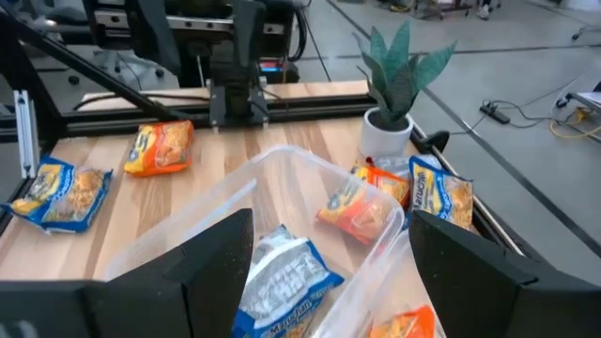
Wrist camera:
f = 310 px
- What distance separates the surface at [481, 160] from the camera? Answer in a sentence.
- The estimated depth of the surface at [481, 160] from the camera is 206.9 cm.
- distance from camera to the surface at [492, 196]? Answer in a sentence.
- The camera is separated from the surface at [492, 196] by 181.3 cm.
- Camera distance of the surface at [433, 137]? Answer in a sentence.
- In this image, the depth of the surface at [433, 137] is roughly 63.7 cm.
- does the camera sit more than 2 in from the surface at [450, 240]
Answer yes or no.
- Yes.
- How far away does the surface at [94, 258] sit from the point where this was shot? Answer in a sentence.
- From where the picture was taken, the surface at [94, 258] is about 43.1 cm away.
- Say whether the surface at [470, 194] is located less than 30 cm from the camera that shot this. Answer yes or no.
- No.
